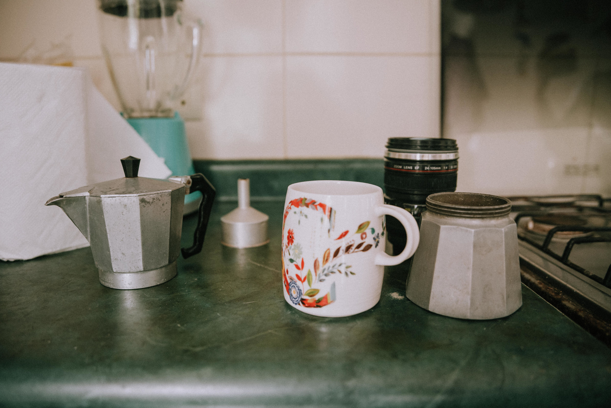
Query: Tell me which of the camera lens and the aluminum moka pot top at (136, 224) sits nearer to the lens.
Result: The aluminum moka pot top
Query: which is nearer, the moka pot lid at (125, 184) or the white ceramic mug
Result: The white ceramic mug
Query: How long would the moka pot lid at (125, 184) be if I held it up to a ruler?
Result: About 107mm
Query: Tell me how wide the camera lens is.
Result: About 74mm
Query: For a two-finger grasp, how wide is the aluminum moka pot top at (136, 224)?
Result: About 137mm
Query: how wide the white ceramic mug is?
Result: About 91mm
